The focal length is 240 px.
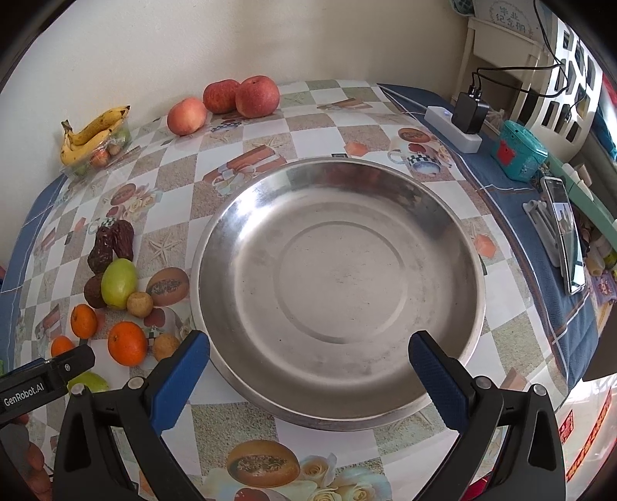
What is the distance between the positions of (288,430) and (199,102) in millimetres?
445

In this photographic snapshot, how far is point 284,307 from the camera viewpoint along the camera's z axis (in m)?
0.179

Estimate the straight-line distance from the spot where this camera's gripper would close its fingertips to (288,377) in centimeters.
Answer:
4.7

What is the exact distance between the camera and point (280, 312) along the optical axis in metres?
0.177

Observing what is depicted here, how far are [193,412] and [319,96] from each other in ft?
1.623

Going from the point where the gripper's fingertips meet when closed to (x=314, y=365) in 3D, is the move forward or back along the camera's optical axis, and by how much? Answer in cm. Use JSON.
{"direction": "forward", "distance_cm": 2.7}

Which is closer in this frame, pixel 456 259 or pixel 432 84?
pixel 456 259

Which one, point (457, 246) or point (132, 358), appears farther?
point (457, 246)

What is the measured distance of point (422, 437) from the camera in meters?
0.120

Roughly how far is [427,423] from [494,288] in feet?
0.463

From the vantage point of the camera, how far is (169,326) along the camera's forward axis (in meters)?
0.171

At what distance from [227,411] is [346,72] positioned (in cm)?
60.9

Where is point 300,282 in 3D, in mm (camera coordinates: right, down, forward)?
(-5, 14, 189)

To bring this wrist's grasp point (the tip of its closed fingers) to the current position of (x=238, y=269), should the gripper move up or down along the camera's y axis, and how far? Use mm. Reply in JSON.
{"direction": "up", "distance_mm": 33}

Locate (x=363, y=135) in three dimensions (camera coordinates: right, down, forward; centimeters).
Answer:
(7.4, -17.2, 27.6)

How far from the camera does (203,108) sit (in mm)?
303

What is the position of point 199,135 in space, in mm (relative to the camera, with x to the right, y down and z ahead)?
(-171, -204, 306)

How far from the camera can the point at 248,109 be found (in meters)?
0.302

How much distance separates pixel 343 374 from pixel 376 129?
304mm

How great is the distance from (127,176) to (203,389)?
337 mm

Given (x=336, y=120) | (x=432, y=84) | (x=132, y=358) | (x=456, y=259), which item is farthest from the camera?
(x=432, y=84)

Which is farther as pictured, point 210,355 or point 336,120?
point 336,120

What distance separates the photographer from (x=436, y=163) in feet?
0.839

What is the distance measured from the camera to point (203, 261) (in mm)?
166

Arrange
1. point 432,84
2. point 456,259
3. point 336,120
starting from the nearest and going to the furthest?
point 456,259 → point 336,120 → point 432,84

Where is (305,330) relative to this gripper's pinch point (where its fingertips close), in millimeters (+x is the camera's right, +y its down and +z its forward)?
(-2, 12, 41)

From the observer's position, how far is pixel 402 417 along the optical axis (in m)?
0.109
